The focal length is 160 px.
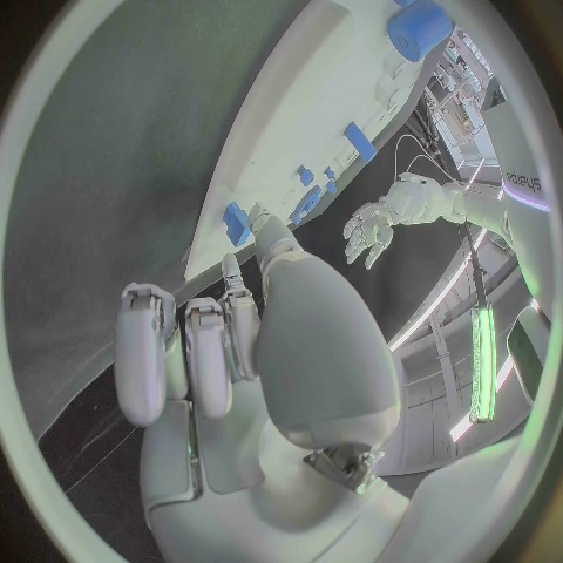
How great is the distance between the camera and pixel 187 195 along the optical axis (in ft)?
0.276

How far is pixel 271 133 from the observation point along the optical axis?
0.236 ft

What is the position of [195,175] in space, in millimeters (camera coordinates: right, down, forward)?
(-47, -49, 78)

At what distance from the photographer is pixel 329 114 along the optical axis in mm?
86

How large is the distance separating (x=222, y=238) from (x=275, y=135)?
0.107 m

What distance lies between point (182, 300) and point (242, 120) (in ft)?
0.652

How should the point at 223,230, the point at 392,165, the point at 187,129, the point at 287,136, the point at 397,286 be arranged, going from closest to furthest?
the point at 187,129
the point at 287,136
the point at 223,230
the point at 392,165
the point at 397,286

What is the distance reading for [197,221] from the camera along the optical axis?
0.113 metres

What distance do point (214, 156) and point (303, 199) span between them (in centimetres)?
21.6

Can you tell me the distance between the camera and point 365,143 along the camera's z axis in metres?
0.121

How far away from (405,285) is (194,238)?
1310 mm

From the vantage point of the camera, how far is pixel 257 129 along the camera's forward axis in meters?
0.068

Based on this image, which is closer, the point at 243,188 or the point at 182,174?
the point at 182,174

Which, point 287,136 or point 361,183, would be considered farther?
point 361,183

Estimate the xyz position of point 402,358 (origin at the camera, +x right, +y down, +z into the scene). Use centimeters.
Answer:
(223.8, 108.6, 213.5)

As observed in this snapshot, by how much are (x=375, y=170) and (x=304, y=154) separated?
0.791 metres

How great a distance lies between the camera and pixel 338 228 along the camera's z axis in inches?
37.14

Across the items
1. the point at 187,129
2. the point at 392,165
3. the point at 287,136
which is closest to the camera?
the point at 187,129

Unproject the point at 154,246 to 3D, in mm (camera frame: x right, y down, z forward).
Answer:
(-84, -19, 91)

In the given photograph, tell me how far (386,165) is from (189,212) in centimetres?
91.3

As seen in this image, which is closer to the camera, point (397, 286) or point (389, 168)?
point (389, 168)

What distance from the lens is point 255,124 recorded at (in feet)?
0.217

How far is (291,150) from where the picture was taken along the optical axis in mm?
101
